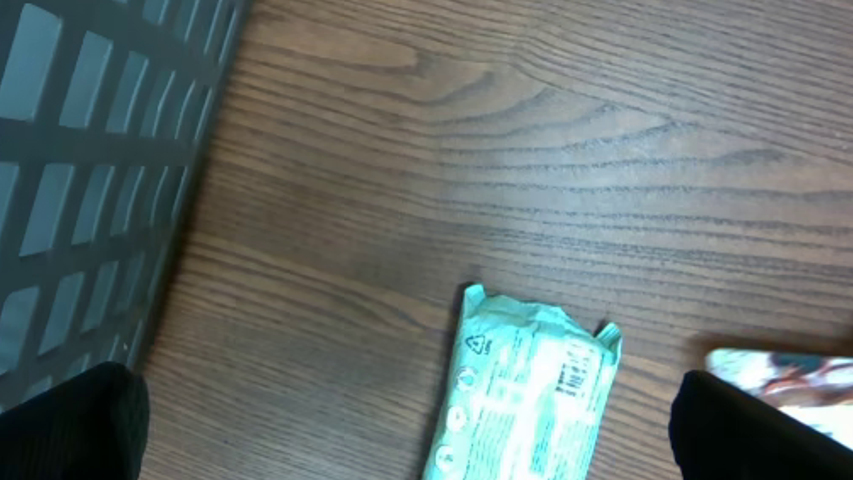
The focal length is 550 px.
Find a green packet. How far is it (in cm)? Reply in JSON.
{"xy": [531, 367], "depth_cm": 25.8}
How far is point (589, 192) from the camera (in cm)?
27.7
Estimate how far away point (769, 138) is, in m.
0.27
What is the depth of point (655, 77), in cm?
27.3
